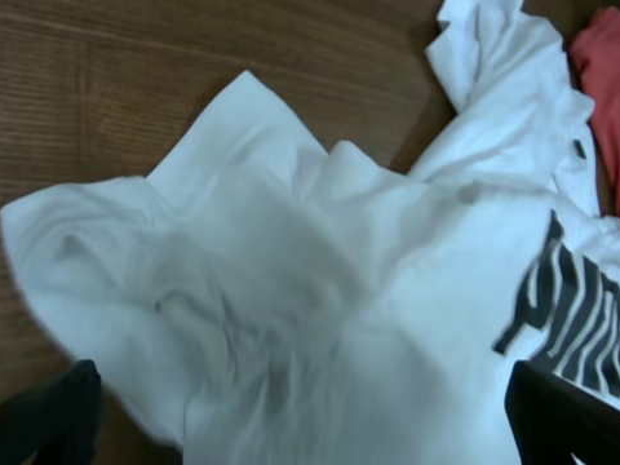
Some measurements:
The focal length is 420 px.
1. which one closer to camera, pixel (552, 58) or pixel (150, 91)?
Pixel (150, 91).
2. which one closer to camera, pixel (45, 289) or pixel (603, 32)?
Pixel (45, 289).
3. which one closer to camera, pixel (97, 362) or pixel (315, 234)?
Pixel (97, 362).
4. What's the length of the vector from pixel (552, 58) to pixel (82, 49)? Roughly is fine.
11 inches.
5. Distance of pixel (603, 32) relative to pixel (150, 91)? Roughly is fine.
16 inches.
